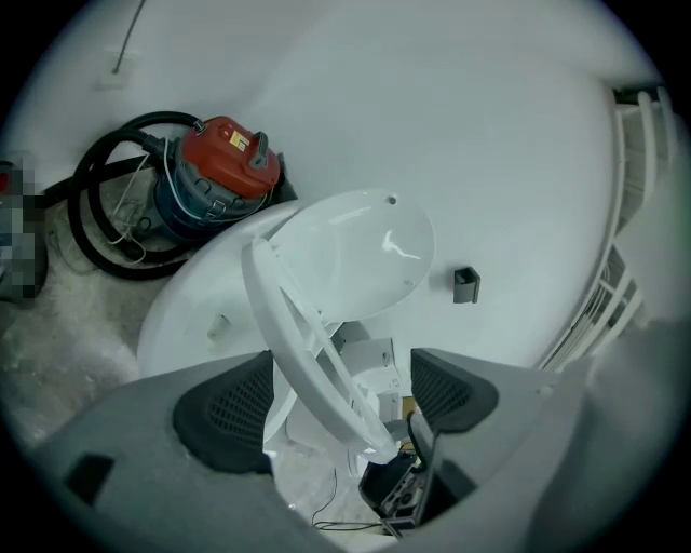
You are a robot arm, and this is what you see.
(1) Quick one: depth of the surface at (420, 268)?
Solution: Roughly 45.9 cm
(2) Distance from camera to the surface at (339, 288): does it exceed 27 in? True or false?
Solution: False
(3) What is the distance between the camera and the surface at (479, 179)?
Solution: Roughly 53.2 cm
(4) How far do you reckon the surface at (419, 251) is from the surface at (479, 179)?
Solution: Roughly 52.0 cm
